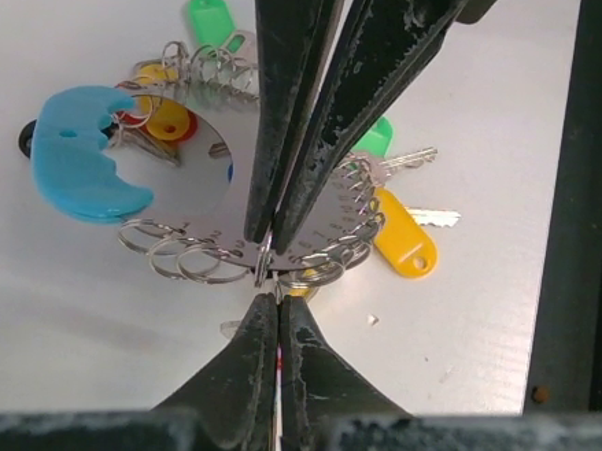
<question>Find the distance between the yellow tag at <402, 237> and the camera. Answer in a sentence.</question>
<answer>From the viewpoint of this photo, the yellow tag at <402, 237> is 272 mm away.</answer>
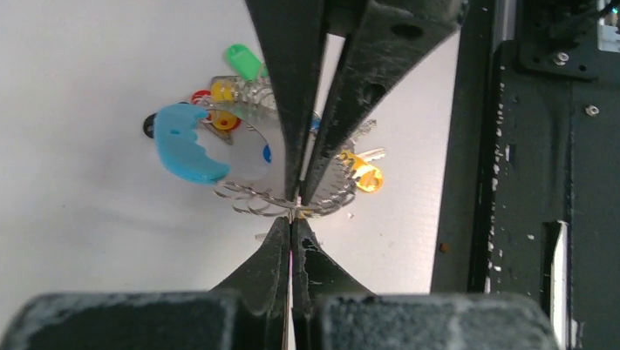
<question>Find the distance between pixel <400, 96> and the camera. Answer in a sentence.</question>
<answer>From the viewpoint of this photo, pixel <400, 96> is 342 mm away.</answer>
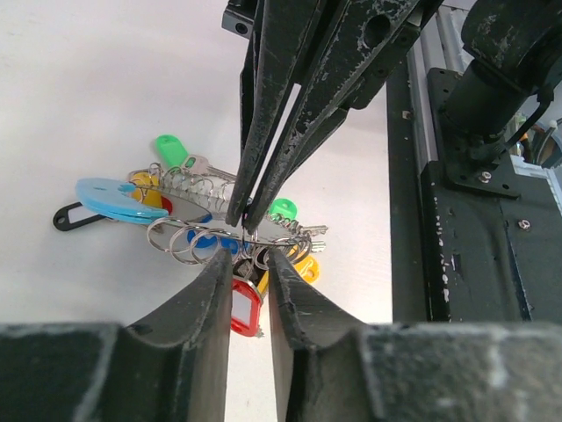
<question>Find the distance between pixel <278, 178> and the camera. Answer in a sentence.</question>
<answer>From the viewpoint of this photo, pixel <278, 178> is 138 mm away.</answer>
